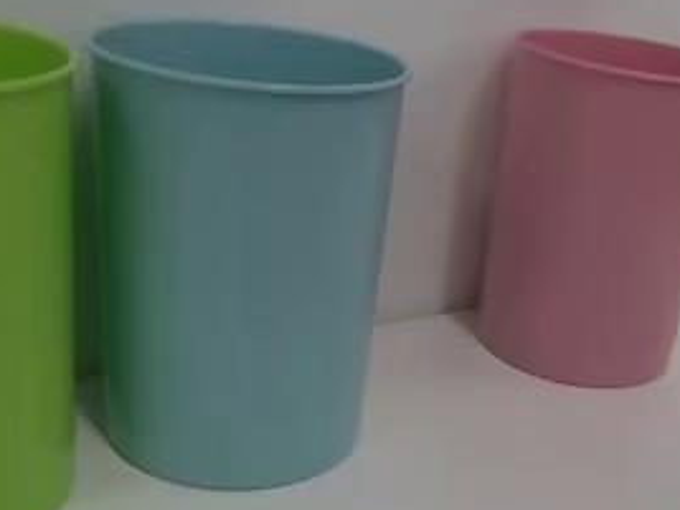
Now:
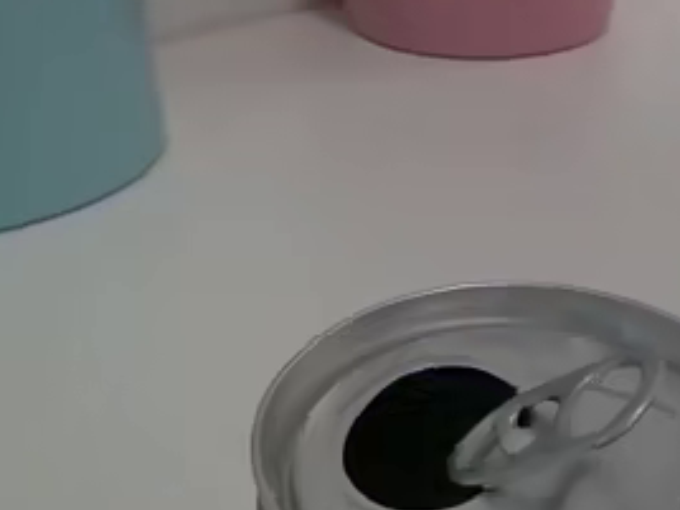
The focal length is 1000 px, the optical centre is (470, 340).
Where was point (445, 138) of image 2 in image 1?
[547, 455]
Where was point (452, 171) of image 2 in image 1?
[552, 486]
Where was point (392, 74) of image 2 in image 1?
[511, 389]
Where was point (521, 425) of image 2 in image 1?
out of view
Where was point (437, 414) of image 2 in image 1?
out of view
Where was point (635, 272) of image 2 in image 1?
out of view
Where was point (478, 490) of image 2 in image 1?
out of view
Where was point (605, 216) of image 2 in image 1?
out of view
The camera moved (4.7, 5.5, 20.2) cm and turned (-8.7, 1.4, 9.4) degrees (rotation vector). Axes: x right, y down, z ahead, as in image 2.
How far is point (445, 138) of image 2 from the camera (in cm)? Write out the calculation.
Same point in image 1: (547, 455)
Lens distortion: small
With the camera's turn undone = (547, 455) rotated by (8.7, -1.4, -9.4) degrees = (527, 291)
Parallax in y = 291 - 138 = 153 px
Pixels from centre = 291 - 340 = -49 px
Depth = (focal length * move down - pixels from centre * move ahead) / parallax = (1000 * 5.5 - (-49) * 20.2) / 153 = (5500 - (-989.8)) / 153 = 6489.8 / 153 = 42.4 cm
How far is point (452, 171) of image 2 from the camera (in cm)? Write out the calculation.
Same point in image 1: (552, 486)
Lens distortion: small
With the camera's turn undone = (552, 486) rotated by (8.7, -1.4, -9.4) degrees = (537, 321)
Parallax in y = 321 - 171 = 150 px
Pixels from centre = 321 - 340 = -19 px
Depth = (focal length * move down - pixels from centre * move ahead) / parallax = (1000 * 5.5 - (-19) * 20.2) / 150 = (5500 - (-383.8)) / 150 = 5883.8 / 150 = 39.2 cm
